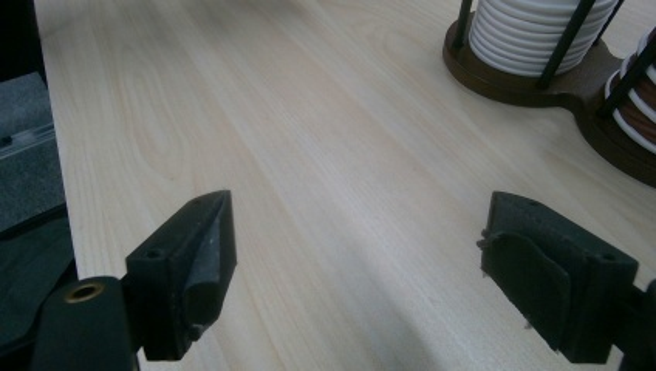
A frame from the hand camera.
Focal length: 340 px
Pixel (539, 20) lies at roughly 7 in from the camera.
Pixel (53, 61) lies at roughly 11 in from the camera.
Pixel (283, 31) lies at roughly 11 in from the camera.
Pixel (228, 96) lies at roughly 10 in from the camera.
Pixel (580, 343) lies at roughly 3 in from the camera.
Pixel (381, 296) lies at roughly 6 in from the camera.
